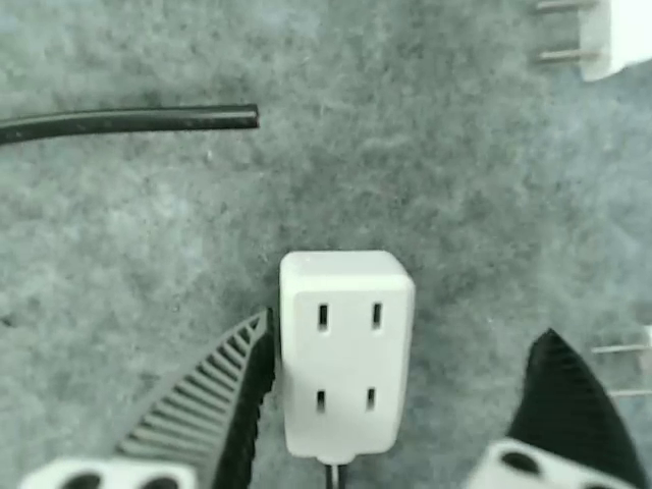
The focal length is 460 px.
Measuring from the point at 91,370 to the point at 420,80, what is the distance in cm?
11.3

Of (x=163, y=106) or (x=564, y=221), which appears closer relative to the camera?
(x=163, y=106)

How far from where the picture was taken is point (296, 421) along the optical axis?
110 mm

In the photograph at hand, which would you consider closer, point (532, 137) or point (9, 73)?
point (9, 73)

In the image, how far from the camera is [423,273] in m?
0.13

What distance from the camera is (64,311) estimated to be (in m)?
0.12

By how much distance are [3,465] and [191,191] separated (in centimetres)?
8.7

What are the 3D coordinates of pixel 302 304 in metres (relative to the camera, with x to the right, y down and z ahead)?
(-0.005, 0.013, 0.101)

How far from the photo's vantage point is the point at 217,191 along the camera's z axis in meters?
0.12

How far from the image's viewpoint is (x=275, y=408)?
128 millimetres

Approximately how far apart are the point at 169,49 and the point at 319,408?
0.09m

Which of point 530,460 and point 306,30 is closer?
point 530,460

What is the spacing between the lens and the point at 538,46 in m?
0.12

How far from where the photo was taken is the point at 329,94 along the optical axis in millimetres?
117

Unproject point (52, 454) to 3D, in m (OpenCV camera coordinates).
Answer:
(-0.071, 0.055, 0.121)

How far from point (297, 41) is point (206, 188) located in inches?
1.69

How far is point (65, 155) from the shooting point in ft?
0.36

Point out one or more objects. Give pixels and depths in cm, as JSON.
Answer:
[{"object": "white outlet block", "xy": [346, 351], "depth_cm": 10.5}]
